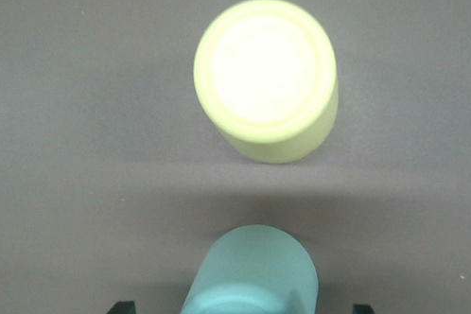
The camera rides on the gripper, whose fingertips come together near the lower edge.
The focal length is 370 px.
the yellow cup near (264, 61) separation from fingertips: 11 centimetres
